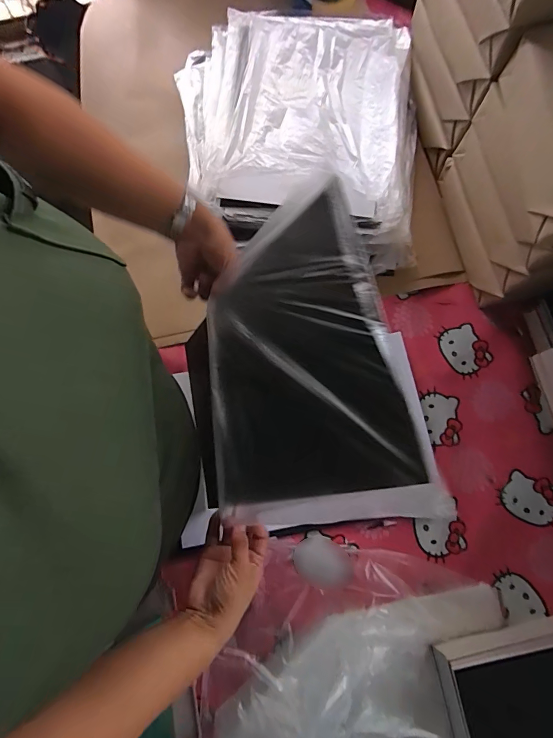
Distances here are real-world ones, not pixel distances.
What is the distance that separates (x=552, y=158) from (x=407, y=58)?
0.37m

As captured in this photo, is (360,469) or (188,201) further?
(188,201)

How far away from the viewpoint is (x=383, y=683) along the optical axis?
0.49 meters

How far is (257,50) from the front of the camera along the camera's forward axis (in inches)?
27.40

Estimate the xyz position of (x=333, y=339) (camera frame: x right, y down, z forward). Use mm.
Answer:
(48, -25, 328)

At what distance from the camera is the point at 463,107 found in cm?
59.5

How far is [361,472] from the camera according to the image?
12.08 inches

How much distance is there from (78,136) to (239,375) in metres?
0.28

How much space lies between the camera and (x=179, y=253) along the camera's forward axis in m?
0.49

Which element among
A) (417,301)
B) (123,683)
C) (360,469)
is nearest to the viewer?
(360,469)

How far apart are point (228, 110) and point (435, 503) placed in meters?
0.68

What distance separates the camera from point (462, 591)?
0.54m

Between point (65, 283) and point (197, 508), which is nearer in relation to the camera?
point (65, 283)

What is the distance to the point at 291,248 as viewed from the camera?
0.37 m

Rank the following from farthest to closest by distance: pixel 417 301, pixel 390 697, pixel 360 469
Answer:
pixel 417 301, pixel 390 697, pixel 360 469

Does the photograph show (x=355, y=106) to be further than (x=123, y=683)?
Yes

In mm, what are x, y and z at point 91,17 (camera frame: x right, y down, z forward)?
(-375, -713, 786)

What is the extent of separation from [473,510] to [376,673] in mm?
249

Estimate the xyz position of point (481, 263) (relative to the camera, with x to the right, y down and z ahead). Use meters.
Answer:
(0.321, -0.166, 0.616)

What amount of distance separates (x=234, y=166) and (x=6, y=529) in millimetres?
598

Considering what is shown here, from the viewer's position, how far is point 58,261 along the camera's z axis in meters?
0.21

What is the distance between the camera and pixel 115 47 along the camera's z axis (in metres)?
0.77

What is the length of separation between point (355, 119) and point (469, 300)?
360 mm
